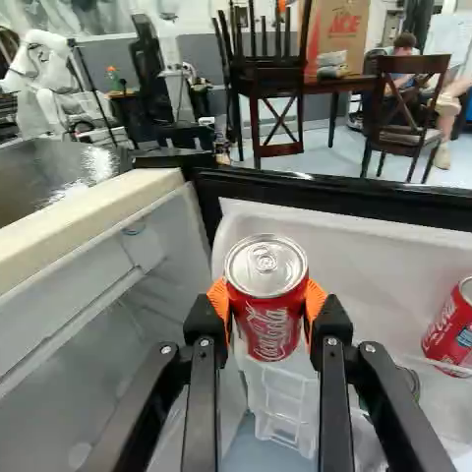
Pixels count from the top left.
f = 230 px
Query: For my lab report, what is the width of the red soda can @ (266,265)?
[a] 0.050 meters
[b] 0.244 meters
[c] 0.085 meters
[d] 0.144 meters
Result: a
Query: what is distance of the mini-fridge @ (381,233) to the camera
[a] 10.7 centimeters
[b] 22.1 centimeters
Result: b
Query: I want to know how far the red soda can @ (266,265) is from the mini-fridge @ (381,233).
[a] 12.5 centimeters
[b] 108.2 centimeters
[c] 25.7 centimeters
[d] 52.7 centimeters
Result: a
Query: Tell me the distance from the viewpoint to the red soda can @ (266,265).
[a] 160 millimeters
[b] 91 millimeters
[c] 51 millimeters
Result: a
